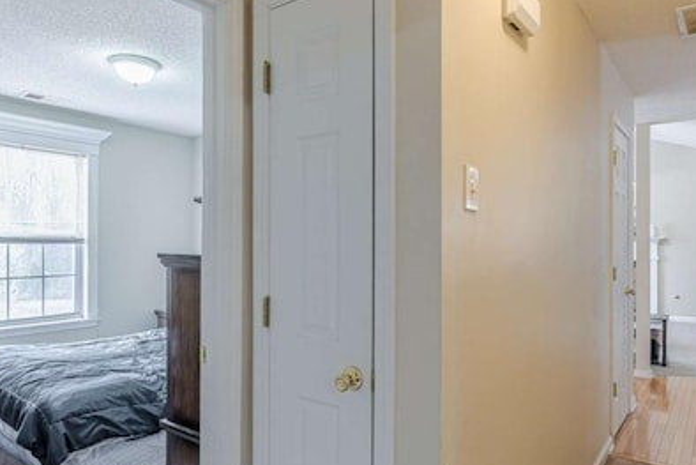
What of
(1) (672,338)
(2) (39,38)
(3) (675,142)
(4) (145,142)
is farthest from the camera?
(3) (675,142)

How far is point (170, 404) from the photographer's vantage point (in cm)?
207

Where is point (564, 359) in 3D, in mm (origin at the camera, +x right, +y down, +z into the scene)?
(964, 566, 2121)

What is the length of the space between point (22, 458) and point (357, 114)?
3.06 m

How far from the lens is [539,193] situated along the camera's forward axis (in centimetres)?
187

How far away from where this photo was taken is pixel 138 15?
2.86 metres

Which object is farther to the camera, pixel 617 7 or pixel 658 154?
pixel 658 154

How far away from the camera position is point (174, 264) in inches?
80.2

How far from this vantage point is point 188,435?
6.46 ft

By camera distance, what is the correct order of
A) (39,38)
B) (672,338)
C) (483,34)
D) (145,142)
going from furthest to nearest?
(672,338) → (145,142) → (39,38) → (483,34)

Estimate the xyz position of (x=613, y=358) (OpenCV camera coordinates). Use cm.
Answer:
(174, 82, 309)

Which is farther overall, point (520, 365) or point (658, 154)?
point (658, 154)

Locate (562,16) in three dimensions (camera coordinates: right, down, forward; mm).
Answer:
(952, -949, 2155)

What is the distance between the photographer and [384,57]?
134cm

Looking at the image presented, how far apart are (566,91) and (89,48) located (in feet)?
9.67

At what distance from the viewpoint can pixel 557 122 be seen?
2.08 meters

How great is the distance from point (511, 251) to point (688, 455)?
2439 mm

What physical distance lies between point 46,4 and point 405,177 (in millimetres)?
2499

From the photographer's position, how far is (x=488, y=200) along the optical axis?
1470 millimetres

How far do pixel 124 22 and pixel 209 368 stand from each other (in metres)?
2.24

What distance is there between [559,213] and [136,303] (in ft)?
15.4

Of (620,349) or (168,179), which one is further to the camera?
(168,179)

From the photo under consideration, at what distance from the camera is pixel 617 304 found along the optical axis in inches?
131
